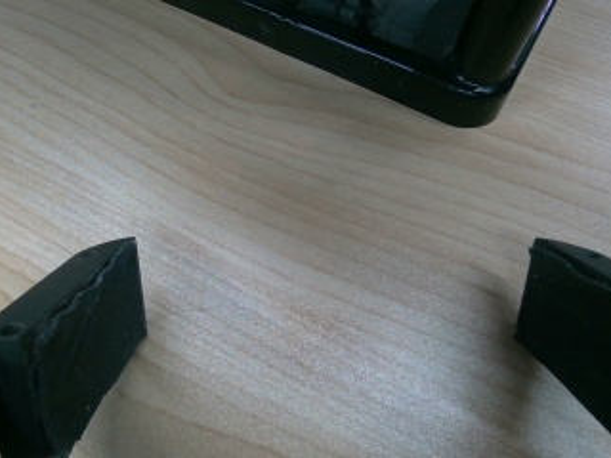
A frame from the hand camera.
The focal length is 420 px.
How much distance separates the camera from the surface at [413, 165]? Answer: ~12.0 cm.
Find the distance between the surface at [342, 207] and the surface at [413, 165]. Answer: ~2.5 cm.
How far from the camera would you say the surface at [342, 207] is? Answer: ~11.3 cm.
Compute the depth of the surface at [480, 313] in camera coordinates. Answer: ~10.0 cm.
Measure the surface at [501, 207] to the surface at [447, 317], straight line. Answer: ~3.6 cm.
